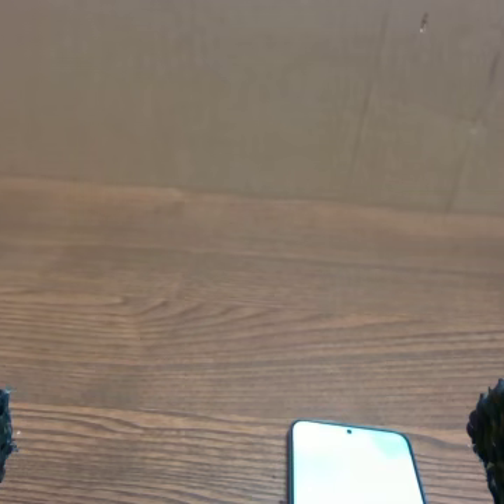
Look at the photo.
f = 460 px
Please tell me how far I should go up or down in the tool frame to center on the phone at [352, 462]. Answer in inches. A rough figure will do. 6 inches down
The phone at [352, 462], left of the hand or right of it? Right
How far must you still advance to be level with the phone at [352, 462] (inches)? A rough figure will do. 5 inches
